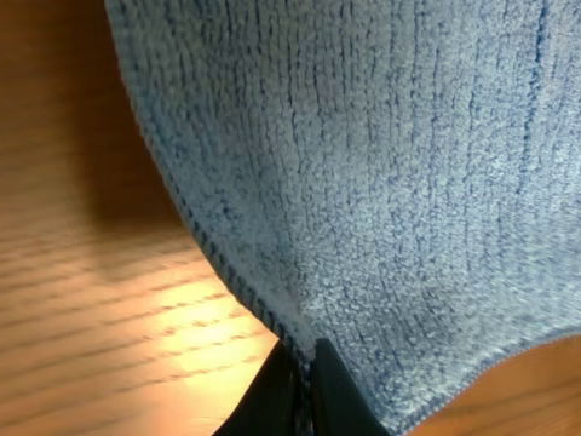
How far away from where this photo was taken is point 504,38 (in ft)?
0.385

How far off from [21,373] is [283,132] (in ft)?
0.333

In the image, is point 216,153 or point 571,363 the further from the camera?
point 571,363

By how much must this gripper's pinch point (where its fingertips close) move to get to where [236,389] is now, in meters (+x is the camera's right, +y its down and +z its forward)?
(-0.020, 0.026, 0.041)

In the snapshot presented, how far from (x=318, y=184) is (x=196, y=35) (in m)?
0.050

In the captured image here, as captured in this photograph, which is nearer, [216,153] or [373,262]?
[216,153]

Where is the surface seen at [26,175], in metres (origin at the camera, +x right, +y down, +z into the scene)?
(-0.064, -0.010, 0.097)

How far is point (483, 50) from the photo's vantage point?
0.117m

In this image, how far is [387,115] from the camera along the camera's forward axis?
0.115 m

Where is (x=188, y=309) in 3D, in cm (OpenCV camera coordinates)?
(-3.1, 2.8, 12.1)

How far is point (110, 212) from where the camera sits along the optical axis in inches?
4.14

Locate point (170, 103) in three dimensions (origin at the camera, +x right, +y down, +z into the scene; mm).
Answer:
(-30, -29, 99)

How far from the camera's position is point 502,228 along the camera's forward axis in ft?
0.460

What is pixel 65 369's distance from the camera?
117mm

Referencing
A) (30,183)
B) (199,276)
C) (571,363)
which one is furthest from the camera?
(571,363)

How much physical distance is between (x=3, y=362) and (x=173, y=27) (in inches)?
4.02

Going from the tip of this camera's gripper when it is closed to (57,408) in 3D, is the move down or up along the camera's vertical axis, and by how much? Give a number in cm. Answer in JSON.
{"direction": "down", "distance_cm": 2.4}

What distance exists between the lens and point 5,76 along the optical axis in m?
0.089

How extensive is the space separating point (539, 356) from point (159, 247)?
0.178 m

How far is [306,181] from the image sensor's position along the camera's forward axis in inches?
4.46

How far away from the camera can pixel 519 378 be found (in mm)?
182

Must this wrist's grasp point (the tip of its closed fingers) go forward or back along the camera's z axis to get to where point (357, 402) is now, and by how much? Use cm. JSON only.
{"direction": "back", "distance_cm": 3.2}

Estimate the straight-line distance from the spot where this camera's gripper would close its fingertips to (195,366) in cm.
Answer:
4.9

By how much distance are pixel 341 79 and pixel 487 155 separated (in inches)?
2.29

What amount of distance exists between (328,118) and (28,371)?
0.368ft

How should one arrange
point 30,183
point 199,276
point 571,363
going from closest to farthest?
point 30,183, point 199,276, point 571,363
